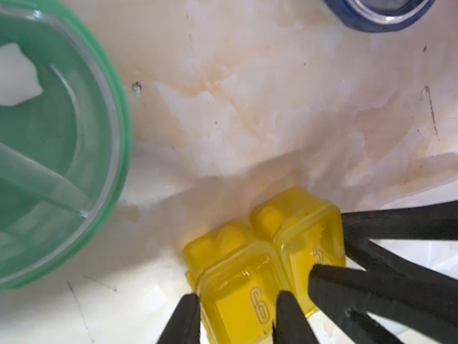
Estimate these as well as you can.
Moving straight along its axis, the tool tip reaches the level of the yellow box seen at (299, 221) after 2.5cm.
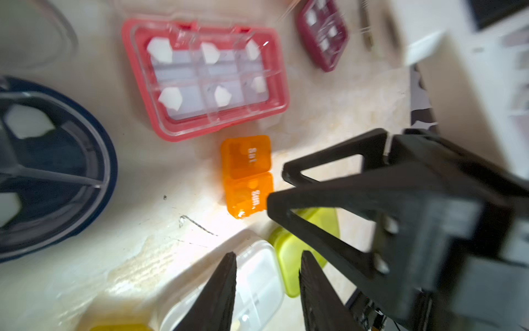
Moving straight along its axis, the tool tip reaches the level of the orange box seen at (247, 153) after 6.9cm.
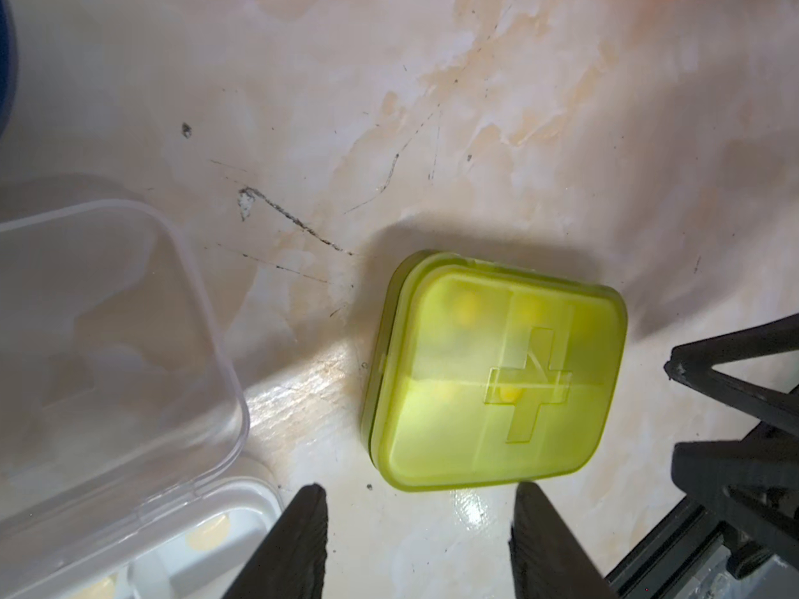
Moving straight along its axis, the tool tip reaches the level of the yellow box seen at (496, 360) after 4.9cm.
